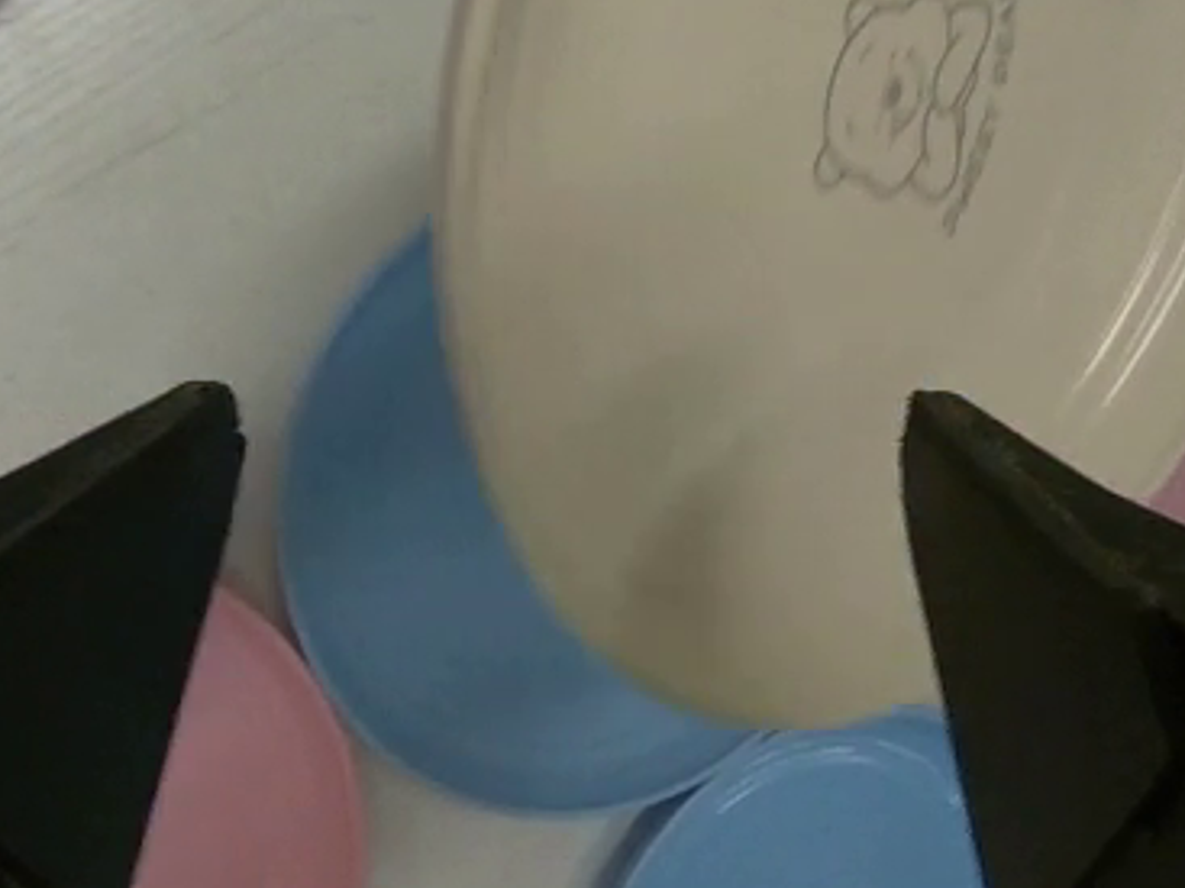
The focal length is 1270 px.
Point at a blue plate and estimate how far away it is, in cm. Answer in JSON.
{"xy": [427, 634], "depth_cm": 38.2}
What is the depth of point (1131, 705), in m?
0.083
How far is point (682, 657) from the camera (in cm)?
17.8
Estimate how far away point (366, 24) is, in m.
0.375
